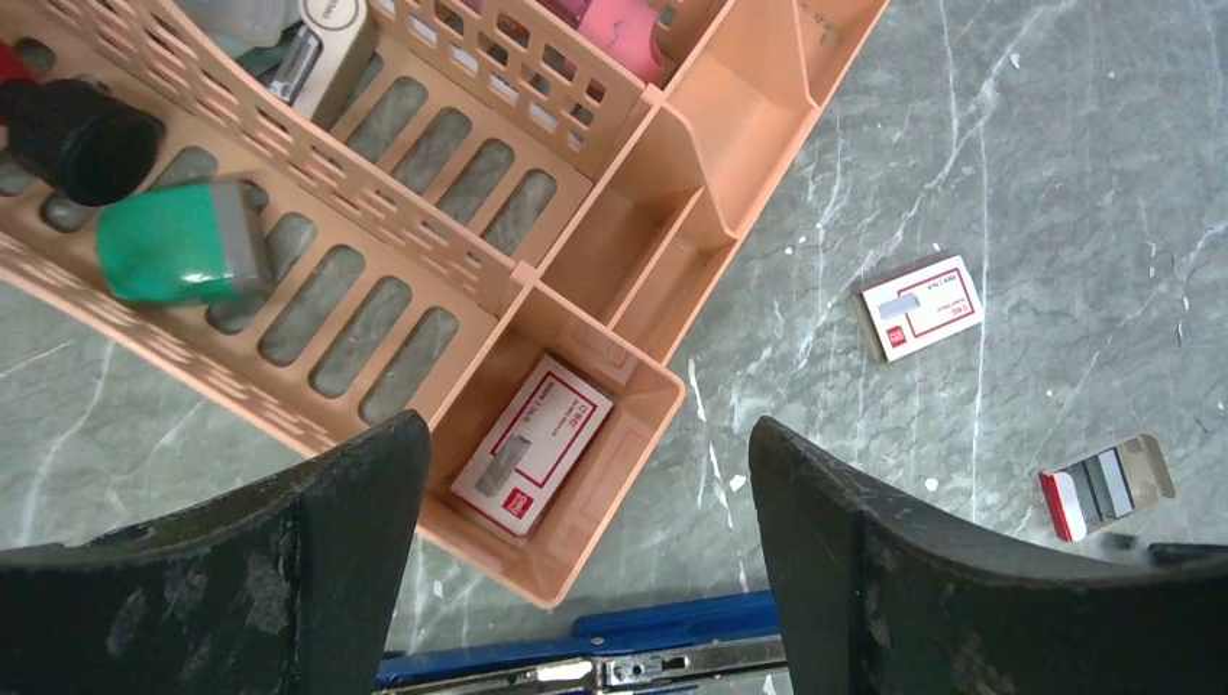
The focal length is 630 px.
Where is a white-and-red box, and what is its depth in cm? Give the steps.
Location: (552, 419)
Endpoints: (483, 516), (581, 378)
Size in pixels = √((581 − 483)² + (516 − 378)²) = 169 px
True size ≈ 7.0 cm
Distance = focal length × true size / size in pixels = 630 × 7.0 / 169 = 26.1 cm
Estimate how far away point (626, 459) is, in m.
0.215
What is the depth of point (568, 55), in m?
0.223
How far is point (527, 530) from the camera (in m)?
0.259
